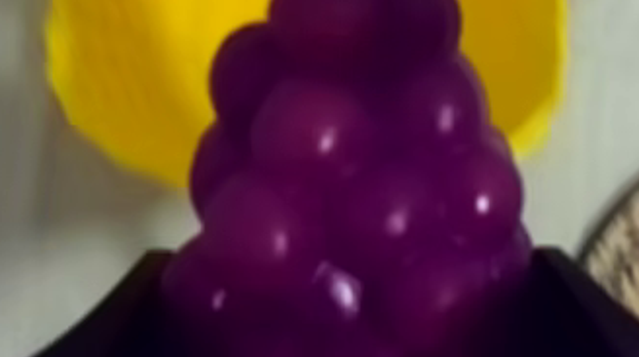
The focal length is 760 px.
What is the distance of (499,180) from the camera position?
0.379 ft

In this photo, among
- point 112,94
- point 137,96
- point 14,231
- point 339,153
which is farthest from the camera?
point 14,231

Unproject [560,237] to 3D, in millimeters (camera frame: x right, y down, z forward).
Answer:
(128, 32, 387)

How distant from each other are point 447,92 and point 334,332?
4.0 cm

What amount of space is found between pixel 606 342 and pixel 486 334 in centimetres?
2.4

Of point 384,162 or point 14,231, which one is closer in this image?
point 384,162

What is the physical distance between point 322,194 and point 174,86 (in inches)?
10.53

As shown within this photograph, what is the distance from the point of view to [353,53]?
11.2 cm

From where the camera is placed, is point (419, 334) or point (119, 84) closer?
point (419, 334)

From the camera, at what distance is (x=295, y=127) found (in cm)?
10.9

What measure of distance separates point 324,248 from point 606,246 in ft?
1.010

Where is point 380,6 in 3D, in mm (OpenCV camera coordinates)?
(9, -26, 112)

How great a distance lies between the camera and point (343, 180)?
0.111 m

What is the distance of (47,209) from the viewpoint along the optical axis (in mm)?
364

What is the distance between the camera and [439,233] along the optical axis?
0.368ft

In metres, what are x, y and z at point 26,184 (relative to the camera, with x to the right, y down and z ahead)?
(-0.149, 0.005, 0.363)

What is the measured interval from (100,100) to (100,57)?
0.081 ft

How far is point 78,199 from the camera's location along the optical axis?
36.6 cm

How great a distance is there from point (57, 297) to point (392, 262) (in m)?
0.295

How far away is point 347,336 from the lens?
0.111 metres

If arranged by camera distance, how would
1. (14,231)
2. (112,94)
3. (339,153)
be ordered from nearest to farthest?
(339,153), (112,94), (14,231)

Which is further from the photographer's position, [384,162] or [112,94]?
[112,94]

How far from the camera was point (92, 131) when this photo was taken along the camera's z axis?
0.843ft
